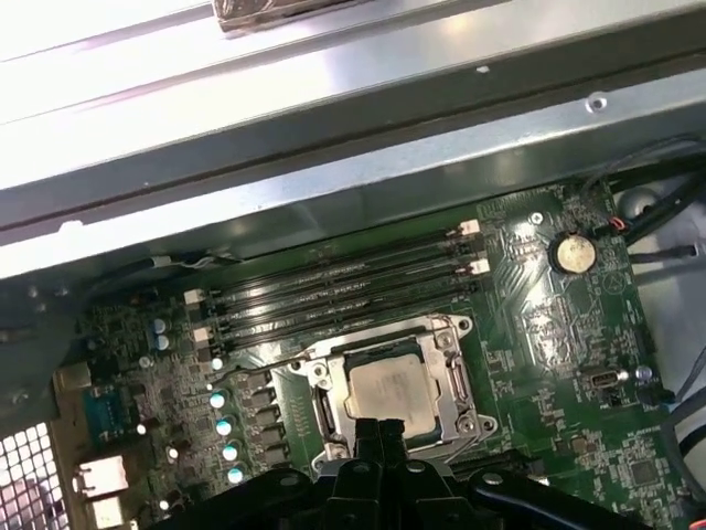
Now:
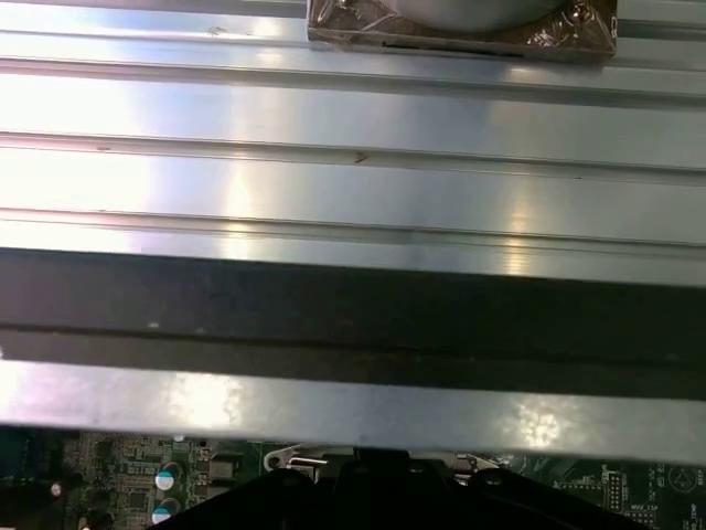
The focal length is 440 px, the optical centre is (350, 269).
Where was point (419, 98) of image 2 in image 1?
[327, 51]
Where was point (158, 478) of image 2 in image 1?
[212, 400]
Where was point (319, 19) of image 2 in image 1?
[225, 12]
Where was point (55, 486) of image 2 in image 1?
[140, 427]
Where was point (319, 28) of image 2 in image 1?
[227, 19]
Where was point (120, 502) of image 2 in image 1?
[191, 429]
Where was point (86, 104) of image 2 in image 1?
[65, 142]
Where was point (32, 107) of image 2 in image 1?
[24, 158]
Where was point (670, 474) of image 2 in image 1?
[603, 282]
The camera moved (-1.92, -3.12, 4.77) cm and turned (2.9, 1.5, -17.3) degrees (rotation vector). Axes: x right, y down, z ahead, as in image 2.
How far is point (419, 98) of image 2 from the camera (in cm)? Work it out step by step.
In image 1: (327, 51)
Lens distortion: small
Corrected for the turn = (327, 51) rotated by (-2.9, -1.5, 17.3) degrees = (377, 79)
Shift in x = 377 - 419 = -42 px
Pixels from centre = 377 - 350 = 27 px
Depth = (focal length · move right - pixels from centre · move ahead) / shift = (440 · (-1.92) - 27 · 4.77) / (-42) = (-844.8 - 128.79) / (-42) = -973.59 / (-42) = 23.2 cm
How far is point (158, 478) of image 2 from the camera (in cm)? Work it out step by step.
In image 1: (212, 400)
Lens distortion: small
Corrected for the turn = (212, 400) rotated by (-2.9, -1.5, 17.3) degrees = (160, 375)
Shift in y = 375 - 478 = -103 px
Pixels from centre = 375 - 269 = 106 px
Depth = (focal length · move down - pixels from centre · move ahead) / shift = (440 · (-3.12) - 106 · 4.77) / (-103) = (-1372.8 - 505.62) / (-103) = -1878.42 / (-103) = 18.2 cm
